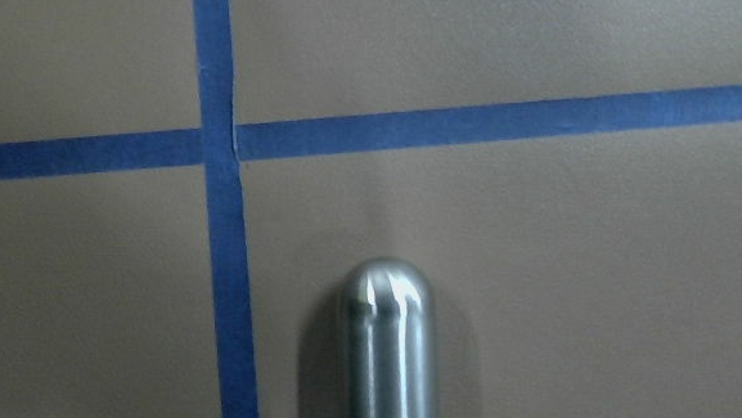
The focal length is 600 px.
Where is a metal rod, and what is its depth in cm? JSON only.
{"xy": [389, 322], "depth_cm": 14.8}
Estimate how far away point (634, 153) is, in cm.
16.1
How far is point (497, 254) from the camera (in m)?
0.16
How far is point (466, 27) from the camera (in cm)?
16.2
